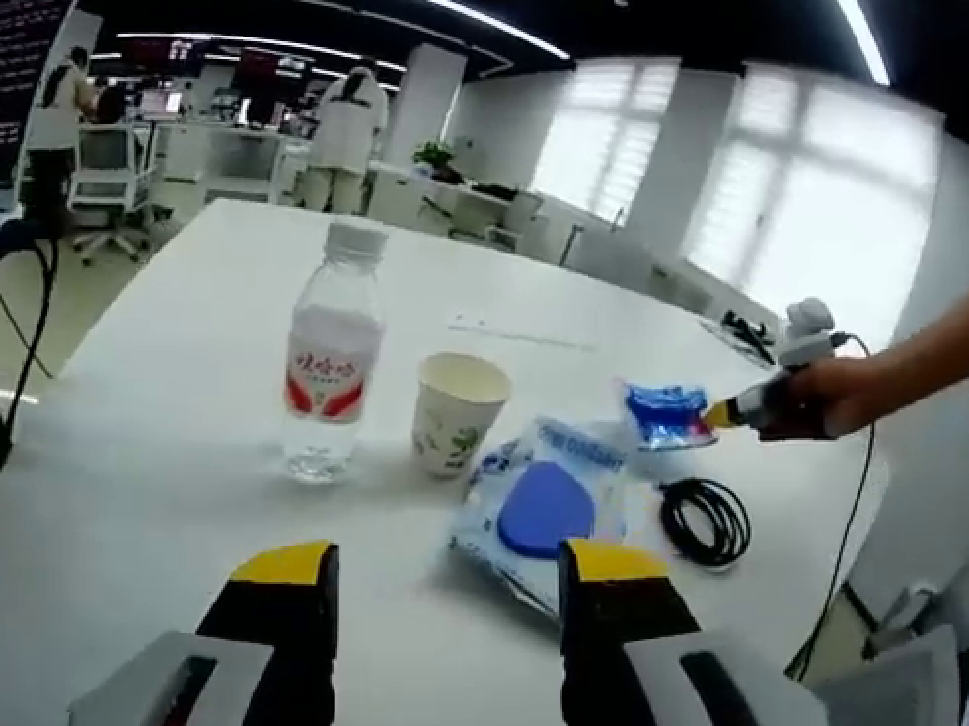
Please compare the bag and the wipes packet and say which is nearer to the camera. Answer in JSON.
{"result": "wipes packet"}
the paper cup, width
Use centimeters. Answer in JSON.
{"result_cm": 5.8}
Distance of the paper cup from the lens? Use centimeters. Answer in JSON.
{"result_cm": 28.5}
